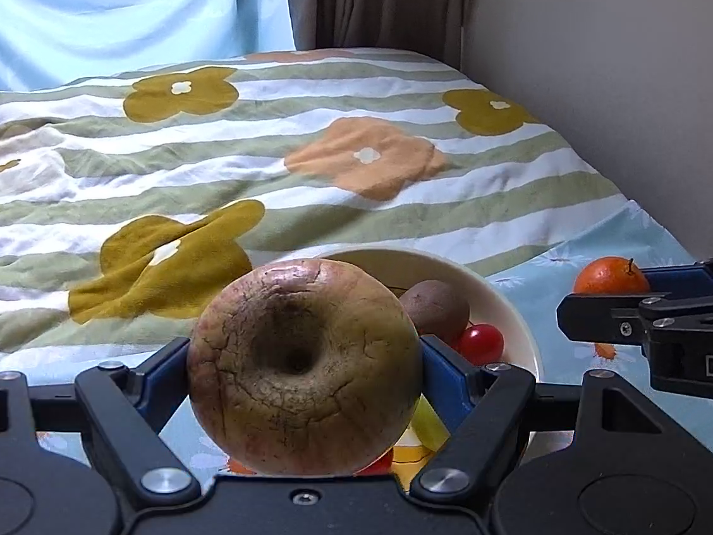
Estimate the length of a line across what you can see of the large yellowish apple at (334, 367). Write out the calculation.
True size ≈ 6.3 cm
Endpoints: (188, 367), (421, 367)
Size in pixels = 421 - 188 = 233 px
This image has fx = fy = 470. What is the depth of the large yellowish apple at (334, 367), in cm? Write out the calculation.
Distance = focal length * true size / size in pixels = 470 * 6.3 / 233 = 12.7 cm
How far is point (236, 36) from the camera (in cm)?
143.2
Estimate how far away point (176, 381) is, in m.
0.118
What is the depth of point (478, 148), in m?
0.875
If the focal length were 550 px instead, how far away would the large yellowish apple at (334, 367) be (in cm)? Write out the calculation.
Distance = focal length * true size / size in pixels = 550 * 6.3 / 233 = 14.9 cm
